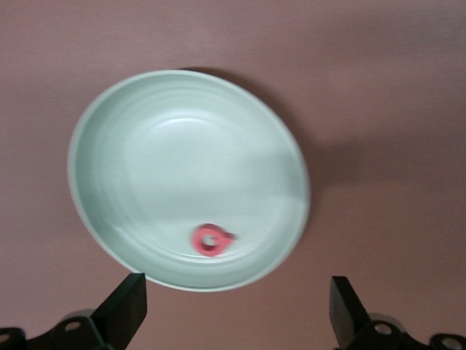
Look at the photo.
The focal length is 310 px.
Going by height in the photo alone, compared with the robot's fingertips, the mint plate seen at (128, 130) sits higher.
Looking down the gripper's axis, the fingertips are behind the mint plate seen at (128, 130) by 10.7 centimetres.
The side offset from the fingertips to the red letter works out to 3.4 centimetres left.
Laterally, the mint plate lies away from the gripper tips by 10.0 centimetres left.
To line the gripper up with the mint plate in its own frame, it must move 8.9 centimetres up.
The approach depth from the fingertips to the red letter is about 12.9 centimetres.
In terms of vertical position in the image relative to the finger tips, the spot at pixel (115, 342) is further down.
